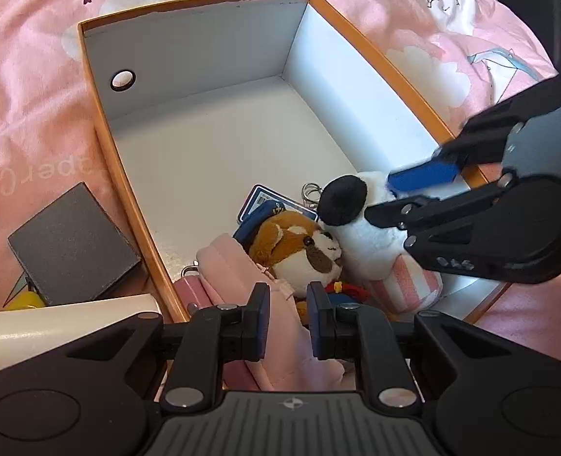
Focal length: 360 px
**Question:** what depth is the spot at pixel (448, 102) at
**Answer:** Its depth is about 34.9 cm.

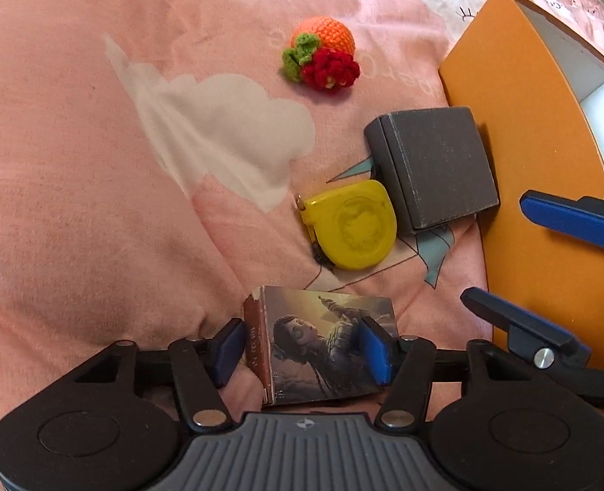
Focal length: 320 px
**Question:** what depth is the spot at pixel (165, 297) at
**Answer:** Its depth is about 10.9 cm.

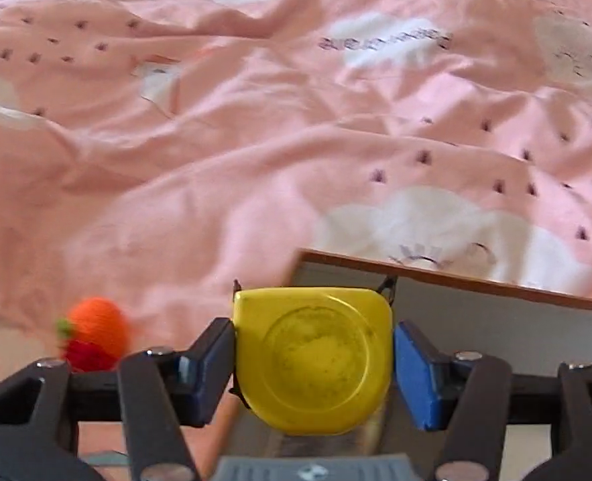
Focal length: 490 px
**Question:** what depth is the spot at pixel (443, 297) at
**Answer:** Its depth is about 26.7 cm.

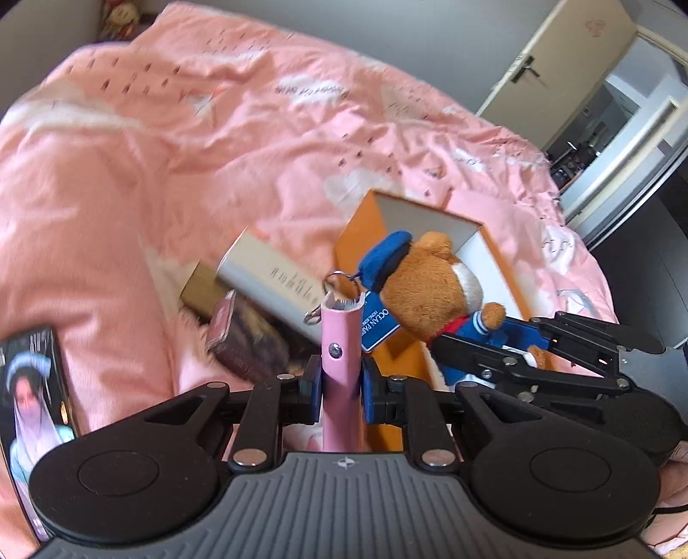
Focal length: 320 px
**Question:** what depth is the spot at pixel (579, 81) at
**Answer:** Its depth is about 156.3 cm.

